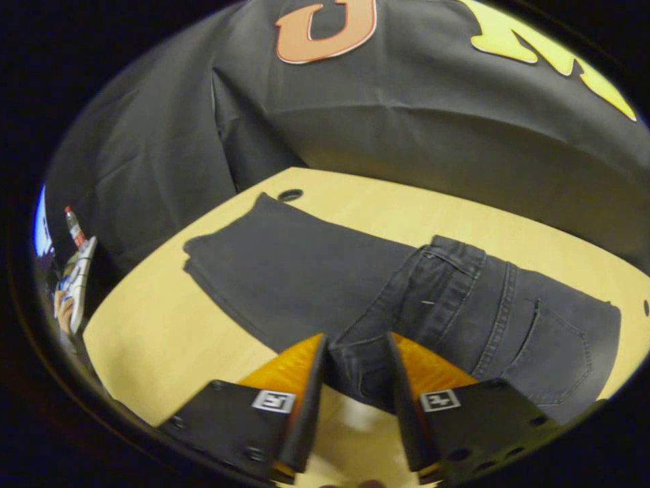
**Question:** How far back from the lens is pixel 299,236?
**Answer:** About 0.302 m.

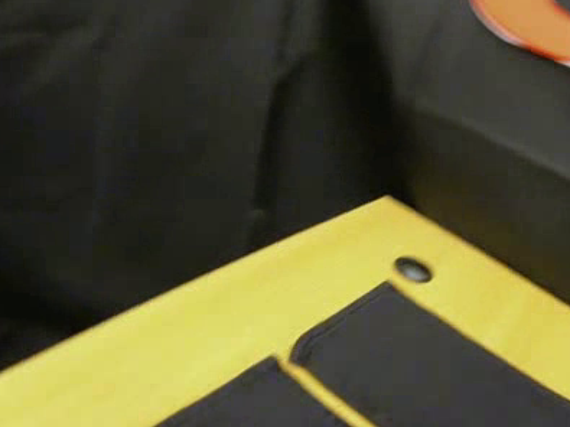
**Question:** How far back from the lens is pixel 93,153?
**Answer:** About 0.735 m.

